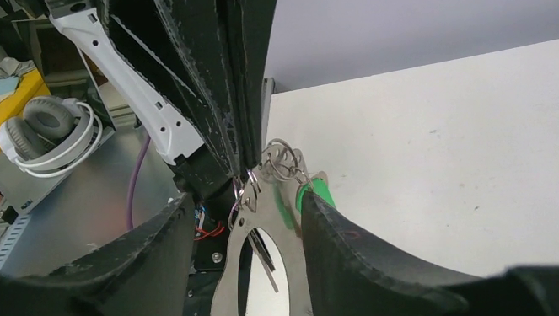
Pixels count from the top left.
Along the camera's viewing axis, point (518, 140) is 0.49m out.
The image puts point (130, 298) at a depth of 0.07m.
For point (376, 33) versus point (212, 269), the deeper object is point (376, 33).
